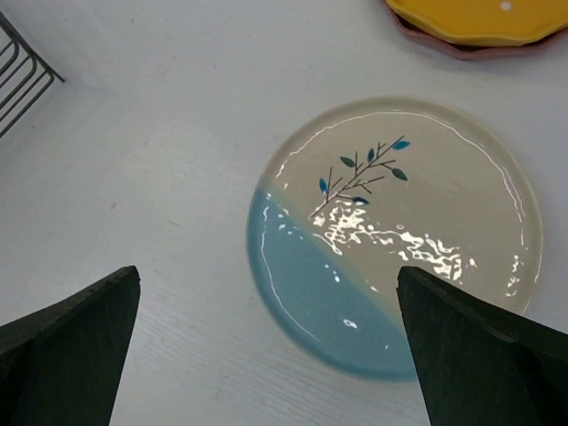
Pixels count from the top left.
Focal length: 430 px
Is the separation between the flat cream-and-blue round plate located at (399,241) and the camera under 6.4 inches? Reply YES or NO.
NO.
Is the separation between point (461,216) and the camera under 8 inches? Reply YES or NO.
NO.
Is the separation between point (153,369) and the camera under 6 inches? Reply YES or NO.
NO.
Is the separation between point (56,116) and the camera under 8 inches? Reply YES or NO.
NO.
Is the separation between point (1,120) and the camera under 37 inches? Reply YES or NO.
YES.
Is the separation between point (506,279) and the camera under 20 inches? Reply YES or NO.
YES.
